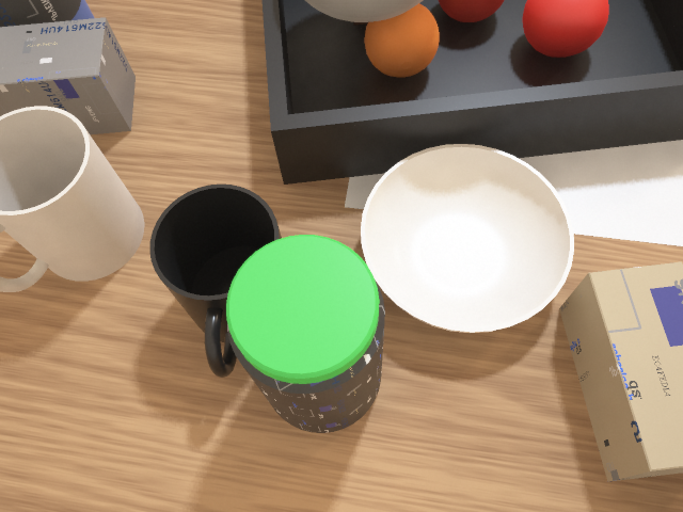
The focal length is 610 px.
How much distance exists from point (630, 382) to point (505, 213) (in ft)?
0.557

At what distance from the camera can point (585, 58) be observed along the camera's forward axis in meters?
0.560

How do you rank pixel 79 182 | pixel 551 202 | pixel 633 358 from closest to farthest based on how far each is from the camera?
pixel 633 358 → pixel 79 182 → pixel 551 202

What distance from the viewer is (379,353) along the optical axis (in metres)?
0.340

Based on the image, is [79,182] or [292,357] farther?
[79,182]

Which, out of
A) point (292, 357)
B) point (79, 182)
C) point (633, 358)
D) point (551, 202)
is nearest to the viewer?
point (292, 357)

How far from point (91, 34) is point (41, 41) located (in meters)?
0.042

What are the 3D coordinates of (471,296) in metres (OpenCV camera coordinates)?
(0.099, 0.031, 0.464)

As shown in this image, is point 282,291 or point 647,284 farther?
point 647,284

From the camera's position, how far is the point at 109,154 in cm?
54.1

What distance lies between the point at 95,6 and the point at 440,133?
0.391 metres

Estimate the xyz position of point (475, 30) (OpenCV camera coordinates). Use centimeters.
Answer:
(12.8, -21.5, 58.0)

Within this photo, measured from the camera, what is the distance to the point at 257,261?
1.054 feet

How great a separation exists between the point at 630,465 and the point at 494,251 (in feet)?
0.589

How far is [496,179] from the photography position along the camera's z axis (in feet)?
1.604

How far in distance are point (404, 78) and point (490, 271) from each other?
0.204 m

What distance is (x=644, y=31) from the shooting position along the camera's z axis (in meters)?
0.570

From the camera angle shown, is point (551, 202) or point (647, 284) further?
point (551, 202)

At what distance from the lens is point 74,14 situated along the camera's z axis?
558mm

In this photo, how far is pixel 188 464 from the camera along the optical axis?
16.73 inches

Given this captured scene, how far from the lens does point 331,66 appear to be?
1.864ft

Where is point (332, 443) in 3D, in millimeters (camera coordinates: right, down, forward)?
(-6, 132, 427)

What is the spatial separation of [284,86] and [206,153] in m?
0.109
